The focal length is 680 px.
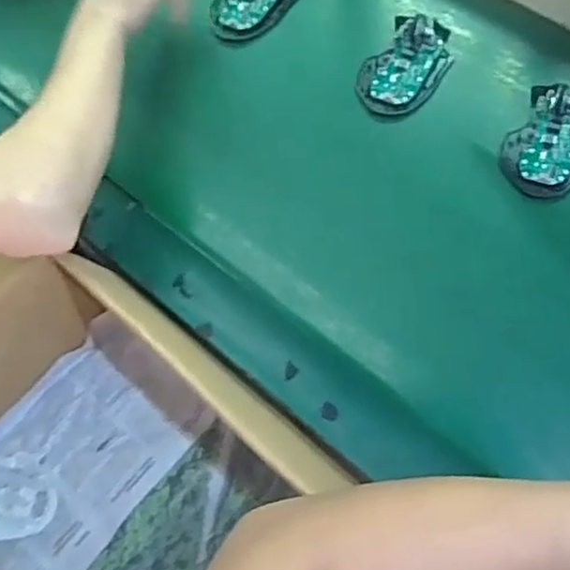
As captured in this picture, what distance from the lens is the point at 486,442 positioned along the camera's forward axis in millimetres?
491

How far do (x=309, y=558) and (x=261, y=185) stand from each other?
0.359m

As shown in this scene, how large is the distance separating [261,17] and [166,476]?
18.00 inches

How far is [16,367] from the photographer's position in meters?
0.642

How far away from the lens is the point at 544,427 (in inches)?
18.79

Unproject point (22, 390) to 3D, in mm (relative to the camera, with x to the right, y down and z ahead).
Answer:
(-226, 94, 668)

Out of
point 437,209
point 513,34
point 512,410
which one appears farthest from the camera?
point 513,34

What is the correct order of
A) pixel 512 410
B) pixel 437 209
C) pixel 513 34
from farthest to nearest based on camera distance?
pixel 513 34
pixel 437 209
pixel 512 410

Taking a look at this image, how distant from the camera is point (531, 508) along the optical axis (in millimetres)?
371

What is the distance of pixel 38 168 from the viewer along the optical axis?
1.713 feet

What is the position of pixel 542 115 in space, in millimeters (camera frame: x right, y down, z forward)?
(232, -153, 577)

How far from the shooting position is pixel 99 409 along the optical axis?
654 millimetres

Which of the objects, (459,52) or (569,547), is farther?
(459,52)

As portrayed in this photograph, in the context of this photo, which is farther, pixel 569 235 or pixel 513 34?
pixel 513 34

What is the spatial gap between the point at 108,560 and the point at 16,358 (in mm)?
185

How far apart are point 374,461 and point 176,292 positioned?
0.220 meters

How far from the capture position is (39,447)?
64.1cm

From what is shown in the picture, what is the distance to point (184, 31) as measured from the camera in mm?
729

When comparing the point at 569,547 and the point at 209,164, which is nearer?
the point at 569,547

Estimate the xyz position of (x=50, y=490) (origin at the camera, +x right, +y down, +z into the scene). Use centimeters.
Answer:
(-18.5, 16.8, 60.9)

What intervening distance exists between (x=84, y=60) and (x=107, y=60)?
0.025 metres

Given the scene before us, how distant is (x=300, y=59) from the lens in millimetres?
680

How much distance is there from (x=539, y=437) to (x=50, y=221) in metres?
0.385
